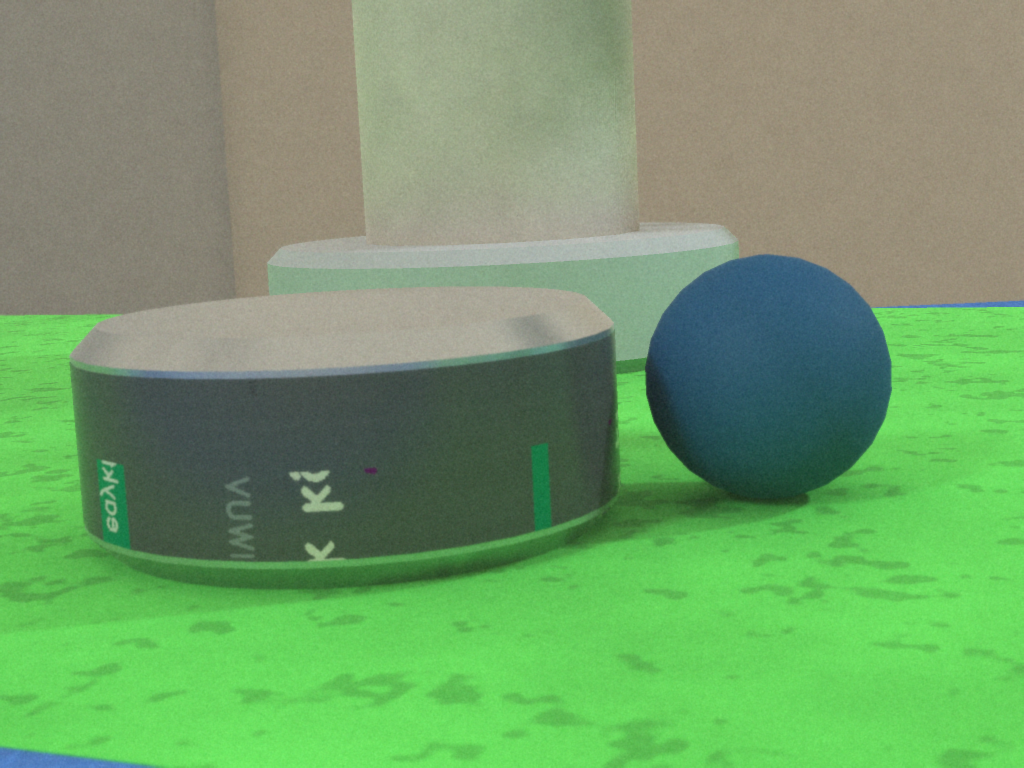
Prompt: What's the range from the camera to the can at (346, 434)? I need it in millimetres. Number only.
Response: 207

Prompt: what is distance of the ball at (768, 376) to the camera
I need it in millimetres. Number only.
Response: 236

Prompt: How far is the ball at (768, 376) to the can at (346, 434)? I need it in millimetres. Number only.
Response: 68

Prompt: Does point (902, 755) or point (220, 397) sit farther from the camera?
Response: point (220, 397)

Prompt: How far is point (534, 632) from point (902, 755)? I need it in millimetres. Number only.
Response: 55

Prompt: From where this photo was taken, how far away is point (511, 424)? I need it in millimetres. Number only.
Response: 216

